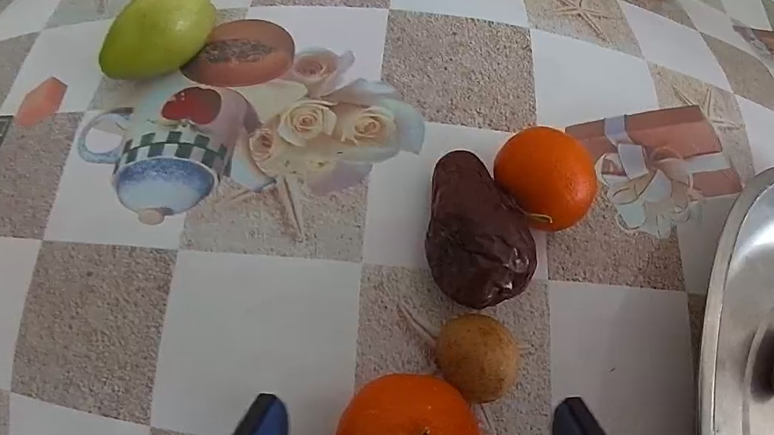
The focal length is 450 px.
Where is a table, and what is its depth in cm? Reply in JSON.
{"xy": [276, 307], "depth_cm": 14.6}
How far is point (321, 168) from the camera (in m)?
0.162
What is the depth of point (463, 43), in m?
0.186
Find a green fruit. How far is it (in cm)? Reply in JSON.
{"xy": [158, 30], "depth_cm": 13.9}
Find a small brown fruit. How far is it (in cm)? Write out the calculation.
Position in the image: (476, 356)
Opposite edges: (446, 324), (509, 387)
Size in the image = sqrt((509 - 446)^2 + (387 - 324)^2) = 89 px
True size: about 2.7 cm
Distance from the camera = focal length * true size / size in the image = 450 * 2.7 / 89 = 13.7 cm
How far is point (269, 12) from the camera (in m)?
0.180
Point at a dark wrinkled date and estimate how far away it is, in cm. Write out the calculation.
Position in the image: (478, 240)
Opposite edges: (424, 251), (518, 208)
Size in the image = sqrt((518 - 424)^2 + (251 - 208)^2) = 103 px
True size: about 3.2 cm
Distance from the camera = focal length * true size / size in the image = 450 * 3.2 / 103 = 14.0 cm
